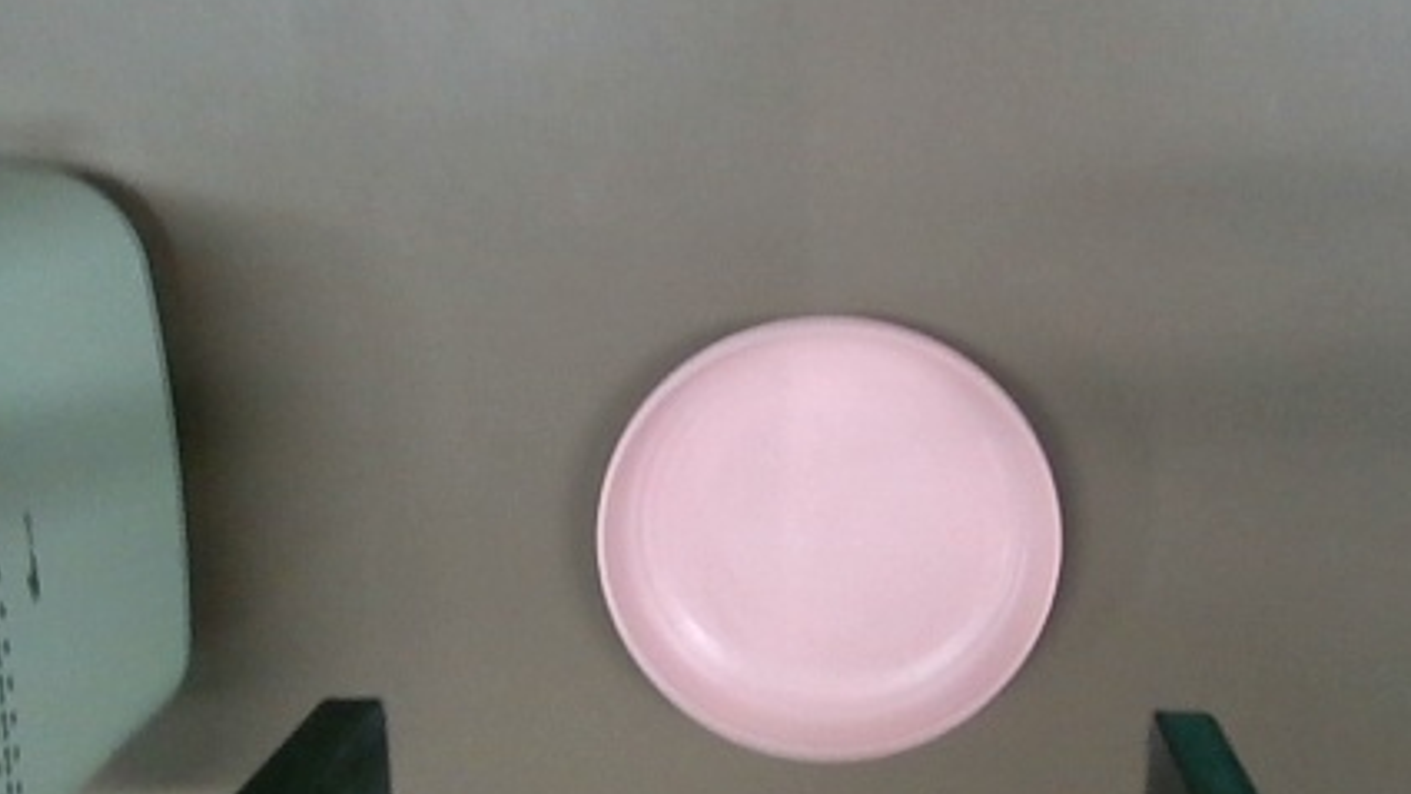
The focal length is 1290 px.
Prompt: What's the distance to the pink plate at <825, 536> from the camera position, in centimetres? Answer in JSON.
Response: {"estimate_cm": 56.8}

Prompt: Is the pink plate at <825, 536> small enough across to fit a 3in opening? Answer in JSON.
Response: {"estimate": false}

